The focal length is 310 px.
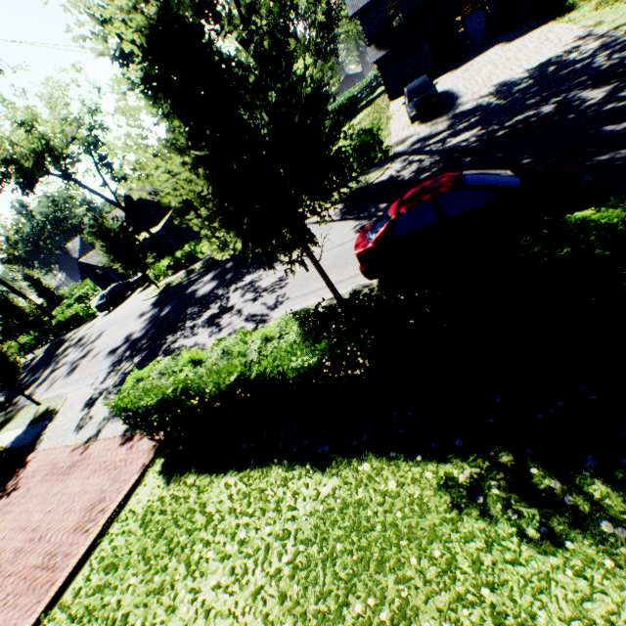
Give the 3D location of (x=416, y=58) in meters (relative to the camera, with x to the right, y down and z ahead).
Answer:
(8.59, -21.20, 26.05)

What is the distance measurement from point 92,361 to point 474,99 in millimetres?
26371

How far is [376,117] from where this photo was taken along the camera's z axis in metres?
26.1

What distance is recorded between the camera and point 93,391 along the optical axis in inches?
562

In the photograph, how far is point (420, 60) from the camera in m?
26.1

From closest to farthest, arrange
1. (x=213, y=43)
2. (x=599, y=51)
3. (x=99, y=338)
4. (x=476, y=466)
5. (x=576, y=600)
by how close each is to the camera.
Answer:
(x=576, y=600) < (x=476, y=466) < (x=213, y=43) < (x=599, y=51) < (x=99, y=338)

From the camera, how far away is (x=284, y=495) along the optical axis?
4812 mm

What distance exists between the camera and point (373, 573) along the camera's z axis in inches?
132

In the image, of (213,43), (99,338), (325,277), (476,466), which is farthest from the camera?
(99,338)

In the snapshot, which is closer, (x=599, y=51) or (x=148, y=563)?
(x=148, y=563)

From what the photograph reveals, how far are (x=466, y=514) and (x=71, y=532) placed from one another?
8206 millimetres

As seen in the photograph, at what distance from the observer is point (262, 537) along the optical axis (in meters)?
4.36

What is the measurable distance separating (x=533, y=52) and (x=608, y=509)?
22979 mm

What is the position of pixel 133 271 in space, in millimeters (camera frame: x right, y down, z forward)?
(-13359, -3094, 23297)

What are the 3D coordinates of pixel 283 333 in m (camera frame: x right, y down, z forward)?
(-0.54, 0.36, 5.67)

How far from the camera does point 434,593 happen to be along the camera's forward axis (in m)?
3.00

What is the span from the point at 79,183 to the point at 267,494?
2533cm

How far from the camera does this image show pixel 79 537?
659 centimetres

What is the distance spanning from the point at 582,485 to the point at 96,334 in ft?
96.9

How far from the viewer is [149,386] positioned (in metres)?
6.86

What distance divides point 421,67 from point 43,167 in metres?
29.7

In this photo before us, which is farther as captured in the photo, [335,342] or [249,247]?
[249,247]

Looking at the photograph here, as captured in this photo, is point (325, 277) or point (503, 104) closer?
point (325, 277)
